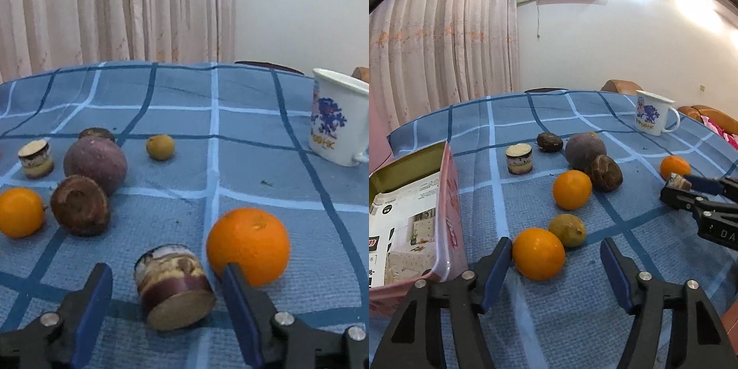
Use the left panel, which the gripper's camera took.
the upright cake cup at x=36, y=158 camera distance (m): 0.221
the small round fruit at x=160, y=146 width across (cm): 2.8
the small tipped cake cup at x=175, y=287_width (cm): 3.2
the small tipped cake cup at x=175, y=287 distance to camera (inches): 4.1
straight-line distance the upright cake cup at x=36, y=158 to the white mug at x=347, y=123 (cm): 31.5
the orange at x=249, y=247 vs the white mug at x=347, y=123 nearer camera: orange
